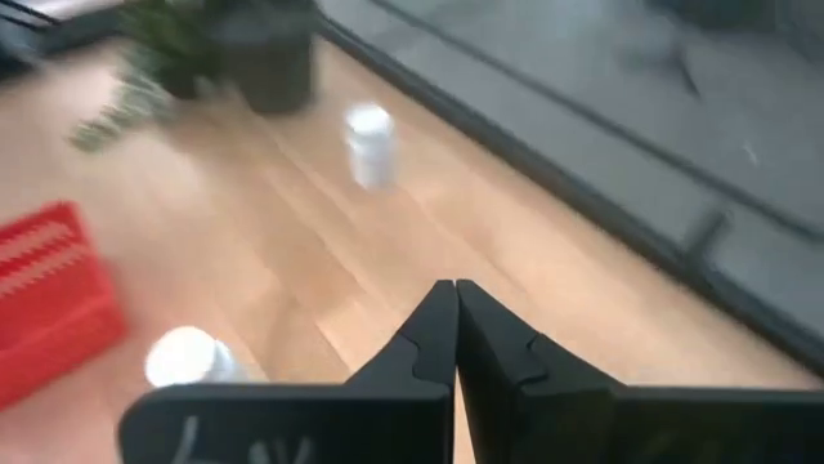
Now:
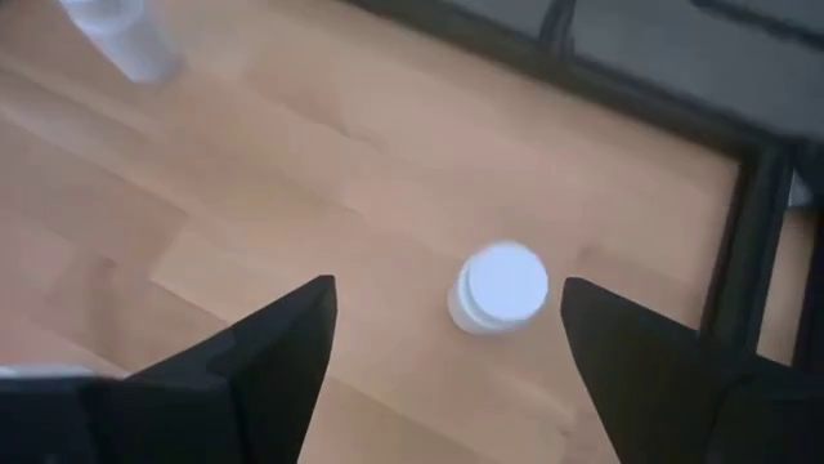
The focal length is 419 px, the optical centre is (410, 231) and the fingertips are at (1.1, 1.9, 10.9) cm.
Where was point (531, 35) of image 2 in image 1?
[674, 241]
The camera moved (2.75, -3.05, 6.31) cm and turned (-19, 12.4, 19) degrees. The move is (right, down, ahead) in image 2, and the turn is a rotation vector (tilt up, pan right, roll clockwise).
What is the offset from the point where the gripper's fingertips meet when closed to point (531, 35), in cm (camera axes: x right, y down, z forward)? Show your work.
In image 1: (674, 241)
Lens distortion: small, but there's too little parallax to triangulate reliably
Estimated depth ≈ 29.3 cm
Right of the camera = (x - centre x) × depth / focal length = (531 - 410) × 29.3 / 419 = 8.5 cm
Down from the camera = (y - centre y) × depth / focal length = (35 - 231) × 29.3 / 419 = -13.7 cm
From the fingertips = (right, down, depth) - fingertips = (8.5, -13.7, 29.3) - (1.1, 1.9, 10.9) = (7.4, -15.6, 18.4) cm
Between the fingers? no
